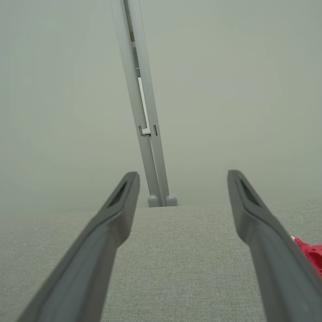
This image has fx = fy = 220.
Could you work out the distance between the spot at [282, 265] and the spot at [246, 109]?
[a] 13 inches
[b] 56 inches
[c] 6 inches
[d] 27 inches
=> [d] 27 inches
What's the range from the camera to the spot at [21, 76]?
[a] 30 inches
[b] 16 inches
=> [a] 30 inches
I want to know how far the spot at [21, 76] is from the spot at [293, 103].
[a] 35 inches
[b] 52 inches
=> [a] 35 inches
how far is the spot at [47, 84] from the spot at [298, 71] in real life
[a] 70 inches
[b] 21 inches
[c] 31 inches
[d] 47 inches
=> [c] 31 inches
